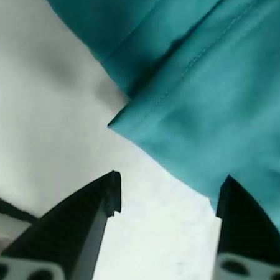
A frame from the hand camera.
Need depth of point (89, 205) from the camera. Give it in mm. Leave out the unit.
109

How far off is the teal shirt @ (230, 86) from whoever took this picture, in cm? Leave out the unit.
13.8

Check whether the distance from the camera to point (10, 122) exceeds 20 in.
no

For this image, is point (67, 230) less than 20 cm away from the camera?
yes

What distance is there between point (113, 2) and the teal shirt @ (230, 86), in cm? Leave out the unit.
6.7

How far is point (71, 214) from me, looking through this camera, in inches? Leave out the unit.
4.0

